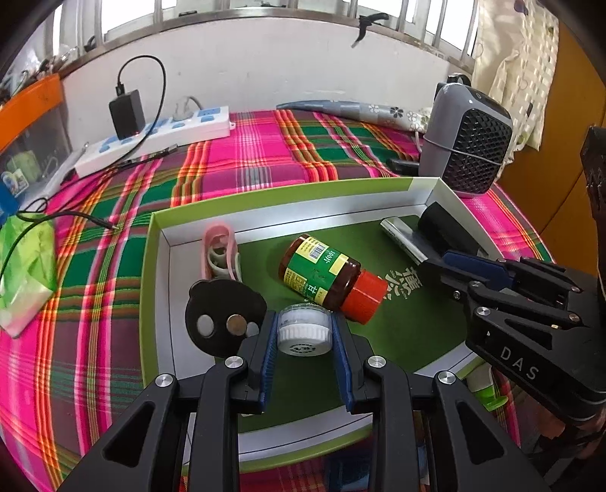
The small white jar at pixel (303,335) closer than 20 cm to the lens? Yep
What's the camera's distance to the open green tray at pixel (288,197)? About 15.6 cm
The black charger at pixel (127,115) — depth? About 20.7 cm
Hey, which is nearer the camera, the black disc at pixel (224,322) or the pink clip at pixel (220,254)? The black disc
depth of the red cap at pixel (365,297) About 11.5 cm
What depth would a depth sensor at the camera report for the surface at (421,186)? About 18.6 cm
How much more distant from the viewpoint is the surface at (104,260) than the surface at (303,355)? About 2.8 cm
